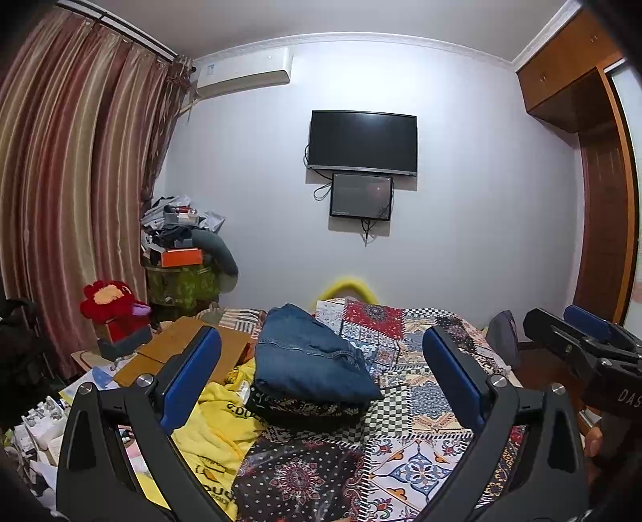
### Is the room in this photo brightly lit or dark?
Brightly lit

### If I'm looking through this camera, how far away is the TV near [364, 142]?
1.43 metres

### Which is closest to the camera between the crumpled yellow garment near [216, 437] and the cluttered green stand near [185, 281]?
The crumpled yellow garment

### checking depth order, the spot at [350, 273] or the patchwork bedspread near [417, 397] nearer the camera?
The patchwork bedspread near [417, 397]

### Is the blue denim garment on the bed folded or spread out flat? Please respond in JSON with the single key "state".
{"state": "folded"}

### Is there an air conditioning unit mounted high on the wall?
Yes, there is.

### How far away does the red plush toy near [117, 308] sit from the point where this was shot?
0.74 metres

